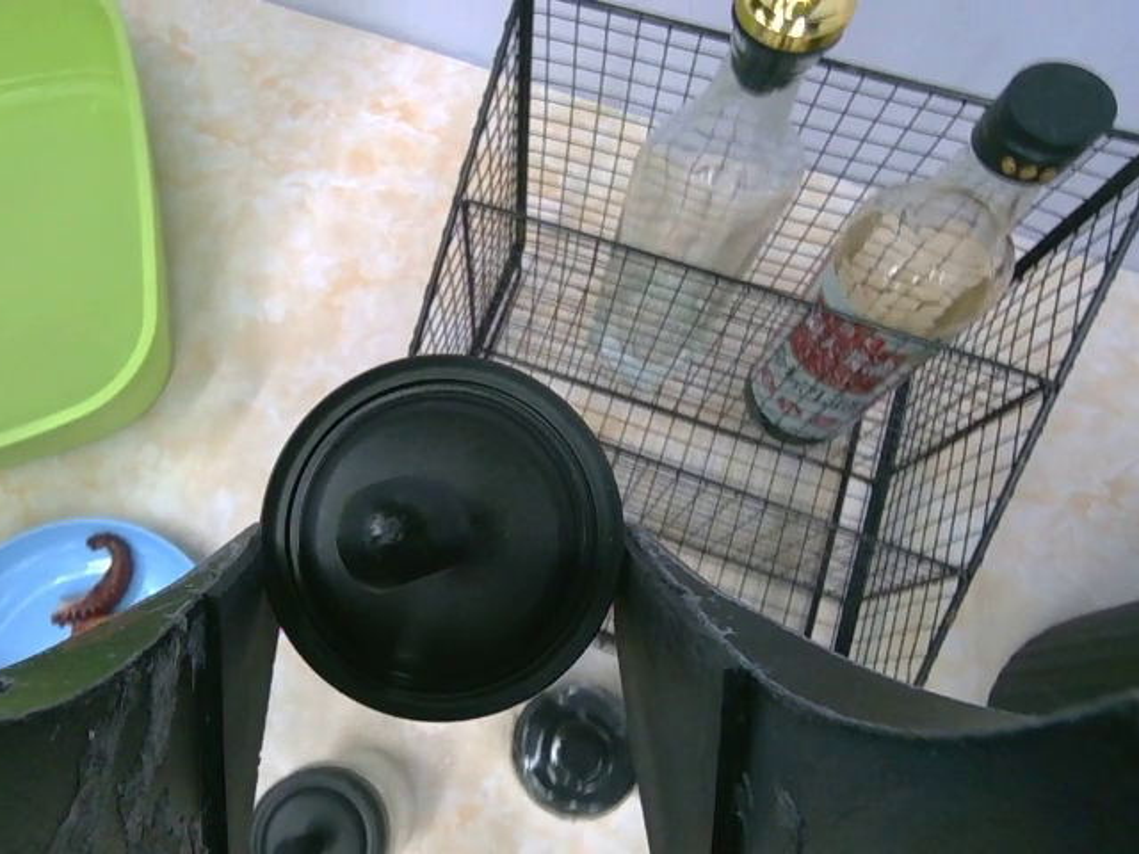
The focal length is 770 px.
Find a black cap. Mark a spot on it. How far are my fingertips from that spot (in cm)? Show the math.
Where the fingertips would meet: at (449, 538), depth: about 14.9 cm
Black cap: at (1049, 114), depth: about 22.8 cm
Forward = object depth - fingertip depth = 22.8 - 14.9 = 7.9 cm
Right of the fingertips: about 17.7 cm
Down from the fingertips: about -11.6 cm
Straight-line distance = sqrt(forward^2 + right^2 + down^2) = sqrt(7.9^2 + 17.7^2 + (-11.6)^2) = 22.6 cm
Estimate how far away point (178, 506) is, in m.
0.500
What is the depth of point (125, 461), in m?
0.512
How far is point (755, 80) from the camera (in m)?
0.255
